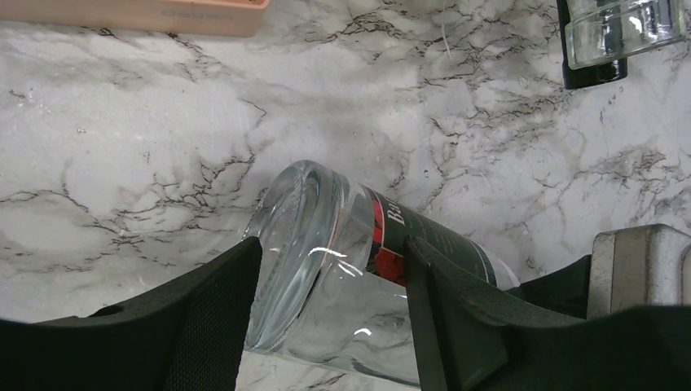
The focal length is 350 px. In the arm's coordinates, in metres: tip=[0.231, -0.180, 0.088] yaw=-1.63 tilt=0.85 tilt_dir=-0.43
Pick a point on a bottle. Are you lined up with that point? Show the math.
Bottle: at (318, 281)
Where the gripper would land if lowered straight down: (331, 244)
Error right in the picture ~ -0.008 m
Error up in the picture ~ -0.012 m
Picture right, in the arm's axes = (cos(yaw), sin(yaw)) = (cos(-1.63), sin(-1.63)) = (-0.059, -0.998)
Picture up, in the arm's axes = (-sin(yaw), cos(yaw)) = (0.998, -0.059)
Move = error right * picture right + error up * picture up = -0.008 * (-0.059, -0.998) + (-0.012) * (0.998, -0.059) = (-0.012, 0.009) m
New position = tip + move = (0.231, -0.180) + (-0.012, 0.009) = (0.219, -0.171) m
Length of the move = sqrt((-0.012)**2 + 0.009**2) = 0.015 m
Lined up (within 0.02 m)? 0.015 < 0.02, so yes
